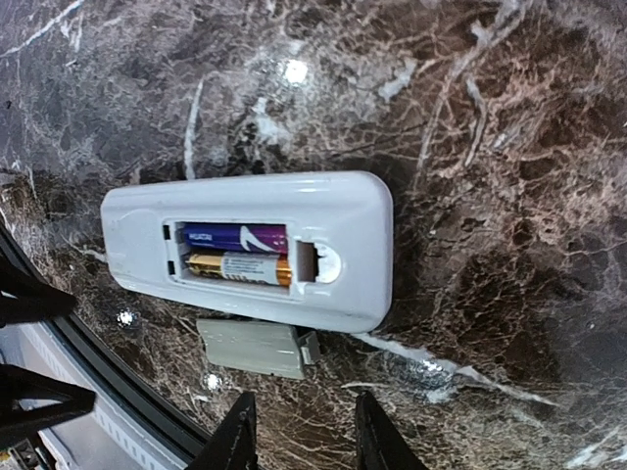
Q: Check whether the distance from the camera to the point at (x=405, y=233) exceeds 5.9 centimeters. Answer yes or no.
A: Yes.
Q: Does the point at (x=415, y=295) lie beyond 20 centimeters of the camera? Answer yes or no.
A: No.
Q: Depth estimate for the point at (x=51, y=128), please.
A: 18.2 centimeters.
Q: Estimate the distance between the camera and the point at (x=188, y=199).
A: 11.2 centimeters.
